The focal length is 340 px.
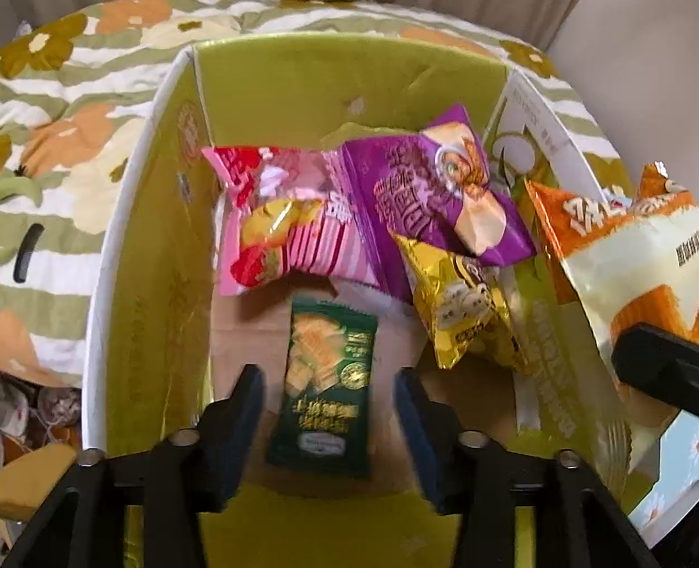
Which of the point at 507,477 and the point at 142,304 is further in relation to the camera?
the point at 142,304

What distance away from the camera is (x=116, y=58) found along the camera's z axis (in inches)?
21.93

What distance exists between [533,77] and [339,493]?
43.64 inches

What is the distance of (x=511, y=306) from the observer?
0.250 meters

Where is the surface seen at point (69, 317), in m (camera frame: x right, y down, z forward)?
(-0.432, 0.051, 0.393)

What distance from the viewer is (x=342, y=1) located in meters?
0.815

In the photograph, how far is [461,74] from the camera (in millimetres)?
221

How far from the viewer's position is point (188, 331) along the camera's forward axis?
182mm

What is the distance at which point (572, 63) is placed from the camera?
88.8cm

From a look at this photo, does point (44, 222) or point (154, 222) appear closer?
point (154, 222)

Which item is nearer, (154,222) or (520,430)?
(154,222)

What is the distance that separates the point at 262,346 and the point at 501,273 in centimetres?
19.5

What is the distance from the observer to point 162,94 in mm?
146

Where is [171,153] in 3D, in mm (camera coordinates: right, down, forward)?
(-98, -73, 161)

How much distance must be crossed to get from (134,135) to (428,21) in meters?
0.914

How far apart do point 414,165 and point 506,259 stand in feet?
0.288

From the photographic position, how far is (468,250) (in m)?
0.213

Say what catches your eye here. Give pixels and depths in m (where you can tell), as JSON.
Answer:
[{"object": "pink snack bag", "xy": [276, 222], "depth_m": 0.183}, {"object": "yellow-green cardboard box", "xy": [149, 304], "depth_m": 0.137}, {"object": "green cracker packet", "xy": [326, 387]}]
